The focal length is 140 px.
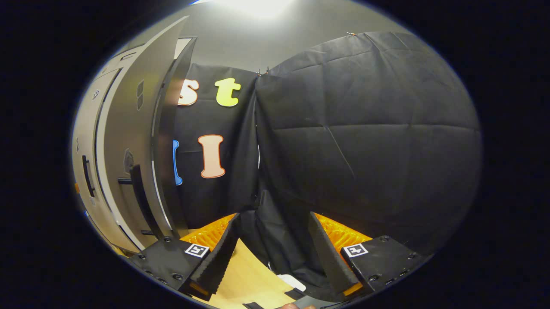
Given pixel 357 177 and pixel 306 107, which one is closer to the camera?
pixel 357 177

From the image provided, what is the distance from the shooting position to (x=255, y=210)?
0.888 metres

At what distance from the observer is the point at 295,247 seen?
71.5 centimetres

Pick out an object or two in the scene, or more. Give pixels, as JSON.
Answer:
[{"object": "open door", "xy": [128, 141]}]

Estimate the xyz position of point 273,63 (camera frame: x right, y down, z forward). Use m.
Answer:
(-0.014, -0.883, 0.942)

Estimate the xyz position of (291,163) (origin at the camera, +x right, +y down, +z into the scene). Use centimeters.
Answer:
(8.0, 5.2, 65.8)

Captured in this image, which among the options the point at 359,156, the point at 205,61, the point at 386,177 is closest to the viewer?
the point at 386,177

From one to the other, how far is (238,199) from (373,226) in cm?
80.0

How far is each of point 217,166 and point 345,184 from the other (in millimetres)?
694

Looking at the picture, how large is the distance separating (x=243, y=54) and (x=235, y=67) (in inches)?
7.55

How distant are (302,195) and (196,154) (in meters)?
0.621

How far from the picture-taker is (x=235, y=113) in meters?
0.863

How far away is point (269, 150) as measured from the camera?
825mm

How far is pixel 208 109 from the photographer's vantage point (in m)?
0.743

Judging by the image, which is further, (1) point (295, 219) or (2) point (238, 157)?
(2) point (238, 157)

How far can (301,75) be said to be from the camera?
59.4cm

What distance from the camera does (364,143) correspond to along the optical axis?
0.379m

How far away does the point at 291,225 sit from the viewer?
73.9cm
